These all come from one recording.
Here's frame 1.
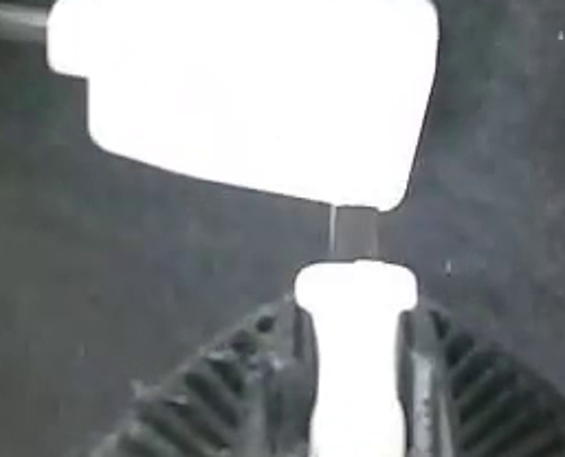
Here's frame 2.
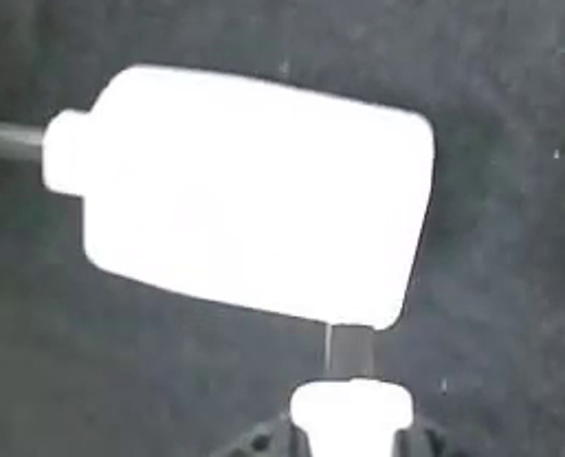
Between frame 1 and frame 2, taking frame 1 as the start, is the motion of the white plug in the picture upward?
no

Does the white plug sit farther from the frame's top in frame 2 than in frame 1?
yes

